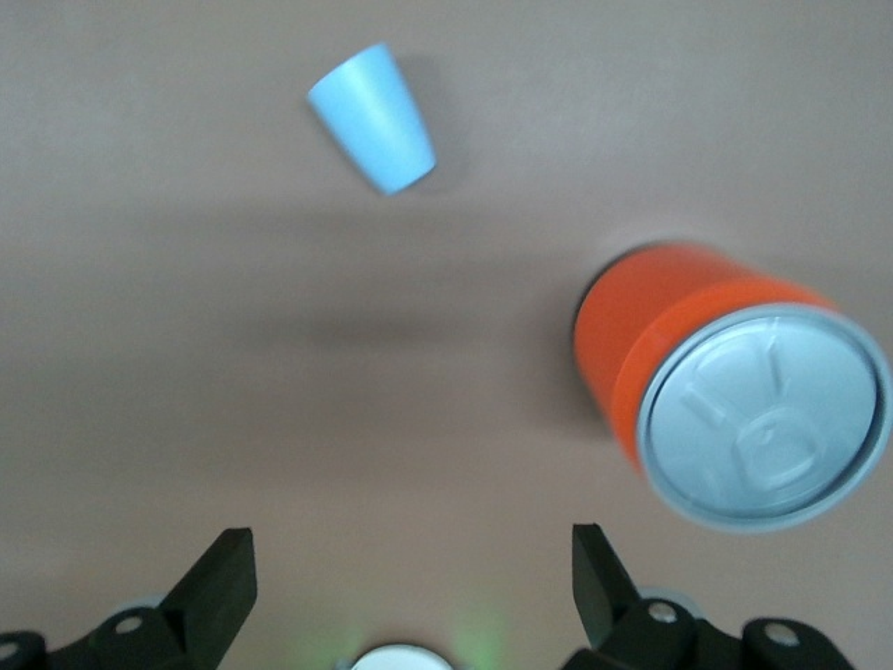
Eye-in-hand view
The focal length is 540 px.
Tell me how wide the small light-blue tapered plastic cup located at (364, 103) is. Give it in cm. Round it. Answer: 7 cm
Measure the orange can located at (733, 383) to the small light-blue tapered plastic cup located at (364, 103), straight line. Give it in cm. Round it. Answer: 34 cm
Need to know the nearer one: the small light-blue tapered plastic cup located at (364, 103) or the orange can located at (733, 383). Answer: the orange can
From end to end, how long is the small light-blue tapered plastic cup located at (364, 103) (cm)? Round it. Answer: 11 cm
